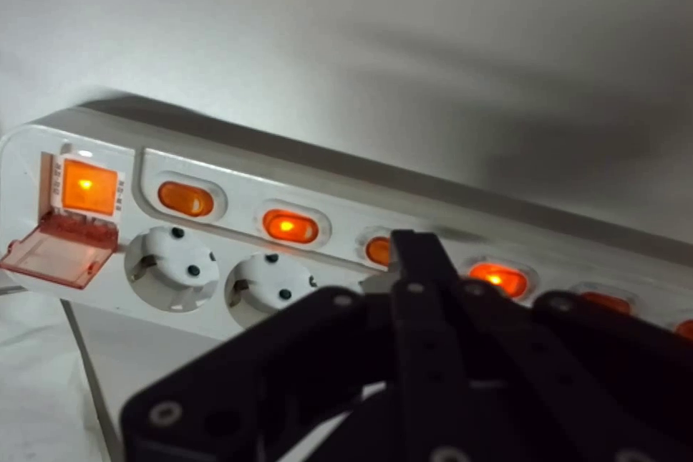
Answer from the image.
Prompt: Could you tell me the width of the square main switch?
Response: 2.2 cm

